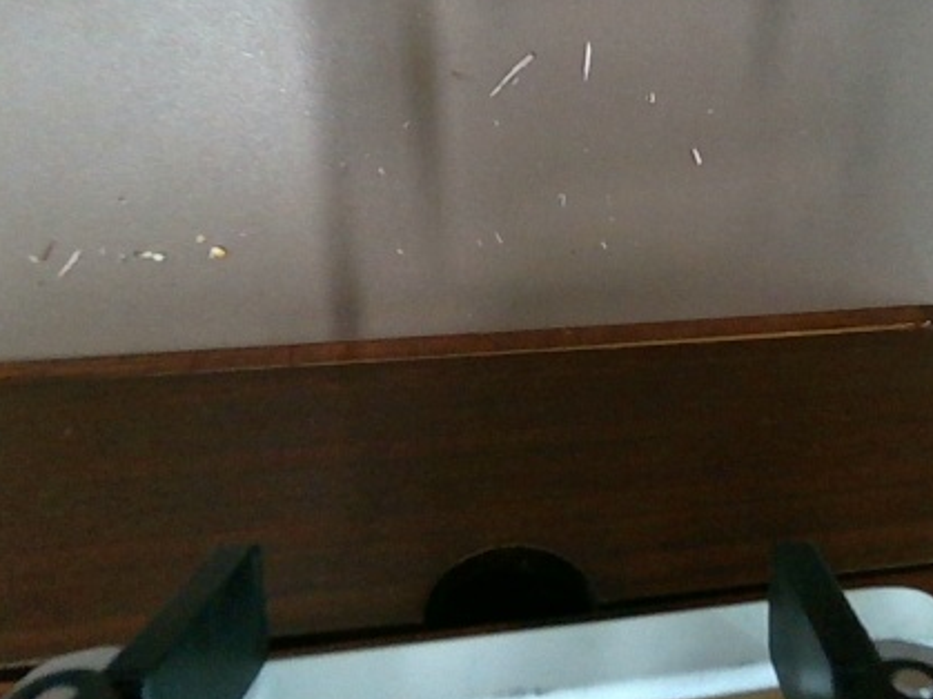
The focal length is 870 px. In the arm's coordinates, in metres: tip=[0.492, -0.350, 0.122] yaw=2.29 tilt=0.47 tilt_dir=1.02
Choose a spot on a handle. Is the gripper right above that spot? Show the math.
Handle: pixel (586, 677)
Going straight down, the gripper lands at: (516, 578)
Error right in the picture ≈ 0.009 m
Error up in the picture ≈ -0.002 m
Picture right, in the arm's axes = (cos(yaw), sin(yaw)) = (cos(2.29), sin(2.29)) = (-0.659, 0.752)
Picture up, in the arm's axes = (-sin(yaw), cos(yaw)) = (-0.752, -0.659)
Move = error right * picture right + error up * picture up = 0.009 * (-0.659, 0.752) + (-0.002) * (-0.752, -0.659) = (-0.004, 0.008) m
Goal = tip + move = (0.492, -0.350) + (-0.004, 0.008) = (0.488, -0.342) m
Length of the move = sqrt((-0.004)^2 + 0.008^2) = 0.009 m
Lined up (within 0.02 m)? 0.009 < 0.02, so yes
